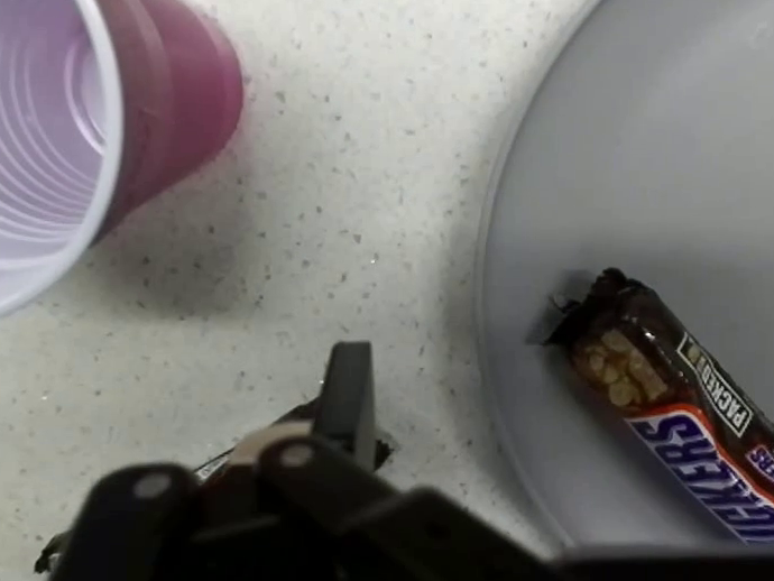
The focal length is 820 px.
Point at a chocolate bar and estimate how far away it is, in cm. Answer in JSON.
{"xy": [738, 464], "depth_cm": 24.9}
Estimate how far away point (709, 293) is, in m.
0.261
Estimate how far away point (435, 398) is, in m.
0.283
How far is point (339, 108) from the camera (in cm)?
26.3
